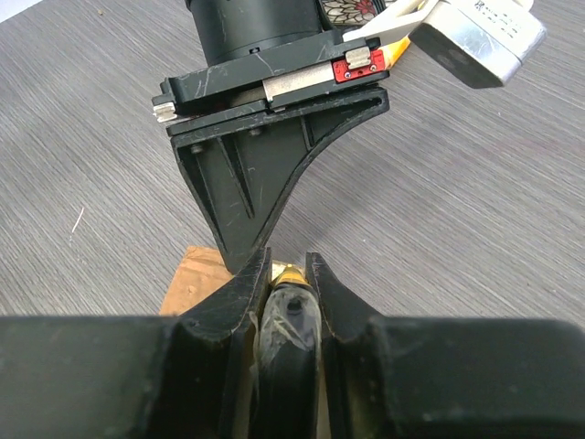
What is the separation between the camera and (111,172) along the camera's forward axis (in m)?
0.326

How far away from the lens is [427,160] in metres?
0.313

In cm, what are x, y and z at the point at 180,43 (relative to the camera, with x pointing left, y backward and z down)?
(12.8, -40.0, -19.8)

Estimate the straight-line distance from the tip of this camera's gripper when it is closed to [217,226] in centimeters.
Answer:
5.7

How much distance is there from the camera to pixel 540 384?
0.030 m

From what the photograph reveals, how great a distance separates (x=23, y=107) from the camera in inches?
14.54

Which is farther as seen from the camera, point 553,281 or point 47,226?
point 47,226

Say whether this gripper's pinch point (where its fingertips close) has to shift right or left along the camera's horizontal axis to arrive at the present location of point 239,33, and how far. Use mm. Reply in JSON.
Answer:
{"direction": "left", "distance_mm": 19}

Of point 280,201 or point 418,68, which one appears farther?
point 418,68

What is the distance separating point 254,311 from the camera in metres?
0.085

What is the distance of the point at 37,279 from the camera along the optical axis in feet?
0.927

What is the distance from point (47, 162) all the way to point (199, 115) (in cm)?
25.9

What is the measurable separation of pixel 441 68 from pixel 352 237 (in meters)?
0.212

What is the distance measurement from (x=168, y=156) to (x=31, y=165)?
132 millimetres

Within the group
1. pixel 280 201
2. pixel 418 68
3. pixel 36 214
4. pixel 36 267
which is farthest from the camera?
pixel 418 68

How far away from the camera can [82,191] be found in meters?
0.318

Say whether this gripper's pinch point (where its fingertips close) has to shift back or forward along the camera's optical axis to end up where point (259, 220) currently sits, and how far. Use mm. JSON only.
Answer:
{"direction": "forward", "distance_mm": 38}

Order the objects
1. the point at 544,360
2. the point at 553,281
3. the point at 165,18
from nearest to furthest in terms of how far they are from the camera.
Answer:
the point at 544,360 → the point at 553,281 → the point at 165,18

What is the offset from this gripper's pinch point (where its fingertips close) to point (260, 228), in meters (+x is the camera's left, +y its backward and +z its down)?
(0.015, -0.039, -0.013)

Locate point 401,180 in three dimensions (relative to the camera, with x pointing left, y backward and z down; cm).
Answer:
(-9.2, -30.6, -3.3)

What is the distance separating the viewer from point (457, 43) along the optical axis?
0.456 feet

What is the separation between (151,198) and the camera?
31.1cm

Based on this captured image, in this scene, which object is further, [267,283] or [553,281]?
[553,281]

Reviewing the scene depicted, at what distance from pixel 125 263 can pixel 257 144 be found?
17.7 centimetres

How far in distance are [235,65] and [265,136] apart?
0.126 ft

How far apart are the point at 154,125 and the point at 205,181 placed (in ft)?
0.665

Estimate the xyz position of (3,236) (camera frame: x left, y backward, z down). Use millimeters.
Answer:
(248, -302, 15)
